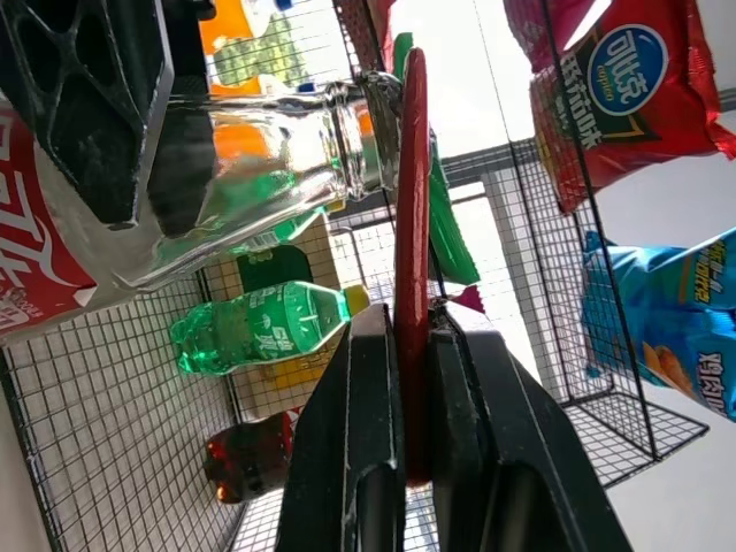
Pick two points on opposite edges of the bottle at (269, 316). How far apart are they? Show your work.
Physical span ≈ 6.0 cm
Opposite edges: (262, 288), (280, 360)
Apparent span = √((280 - 262)² + (360 - 288)²) = 74 px
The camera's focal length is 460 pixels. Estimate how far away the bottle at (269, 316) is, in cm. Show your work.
Depth = focal length × physical span / apparent span = 460 × 6.0 / 74 = 37.3 cm
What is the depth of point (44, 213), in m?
0.10
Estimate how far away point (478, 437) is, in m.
0.06
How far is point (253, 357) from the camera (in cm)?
36.3
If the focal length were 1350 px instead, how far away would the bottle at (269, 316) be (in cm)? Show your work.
Depth = focal length × physical span / apparent span = 1350 × 6.0 / 74 = 109.5 cm
